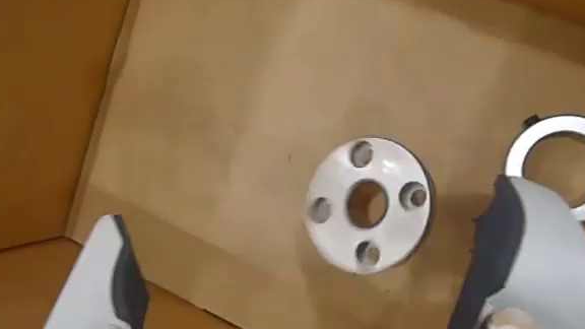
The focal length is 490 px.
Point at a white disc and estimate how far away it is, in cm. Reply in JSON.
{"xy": [367, 177], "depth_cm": 24.1}
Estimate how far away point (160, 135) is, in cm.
28.8
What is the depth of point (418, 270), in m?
0.256
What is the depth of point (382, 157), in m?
0.239
